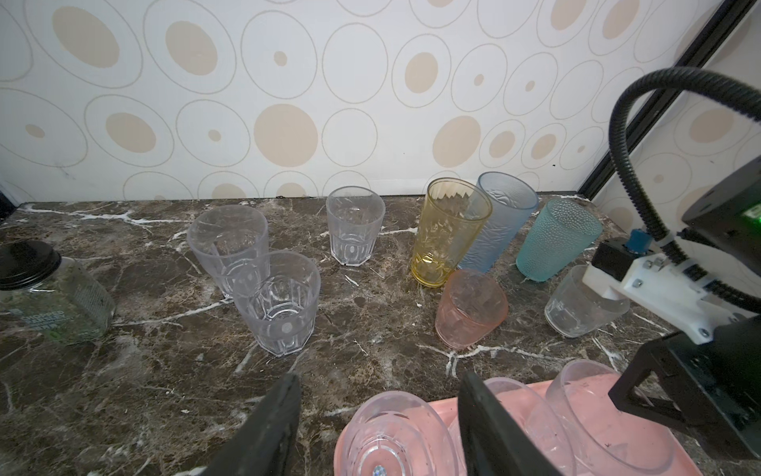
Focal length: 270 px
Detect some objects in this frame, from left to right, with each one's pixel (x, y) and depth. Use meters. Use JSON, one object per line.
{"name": "yellow cup", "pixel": [419, 275], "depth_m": 0.403}
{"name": "clear plastic cup", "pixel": [513, 201], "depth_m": 0.381}
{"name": "clear plastic cup", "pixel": [530, 411], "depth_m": 0.236}
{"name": "clear plastic cup", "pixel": [562, 230], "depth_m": 0.376}
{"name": "clear plastic cup", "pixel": [574, 309], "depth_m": 0.356}

